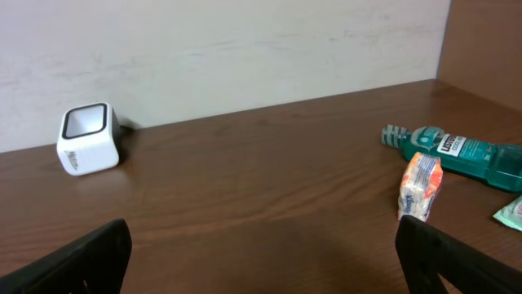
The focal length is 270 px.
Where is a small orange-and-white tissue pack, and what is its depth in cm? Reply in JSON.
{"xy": [420, 187], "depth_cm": 27.5}
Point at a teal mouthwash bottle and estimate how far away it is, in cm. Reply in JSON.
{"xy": [465, 155], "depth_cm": 33.9}
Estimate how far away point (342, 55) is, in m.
0.598
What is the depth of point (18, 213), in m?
0.391
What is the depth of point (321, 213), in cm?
32.7
